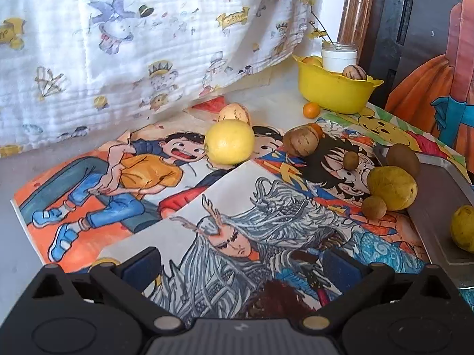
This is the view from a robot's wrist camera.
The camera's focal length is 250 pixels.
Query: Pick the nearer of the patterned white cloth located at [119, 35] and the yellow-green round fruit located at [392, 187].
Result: the patterned white cloth
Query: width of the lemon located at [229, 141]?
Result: 5.9 centimetres
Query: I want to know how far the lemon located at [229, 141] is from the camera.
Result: 27.8 centimetres
